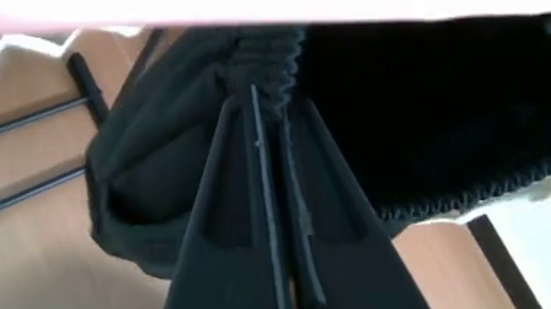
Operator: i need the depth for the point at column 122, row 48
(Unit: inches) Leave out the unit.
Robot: 48.3
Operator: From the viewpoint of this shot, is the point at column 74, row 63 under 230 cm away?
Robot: Yep.
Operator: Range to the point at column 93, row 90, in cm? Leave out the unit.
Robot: 113.7
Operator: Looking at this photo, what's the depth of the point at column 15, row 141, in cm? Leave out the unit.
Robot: 102.8
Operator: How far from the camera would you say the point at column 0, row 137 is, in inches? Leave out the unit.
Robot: 40.0
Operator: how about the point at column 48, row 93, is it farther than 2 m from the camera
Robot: Nope.
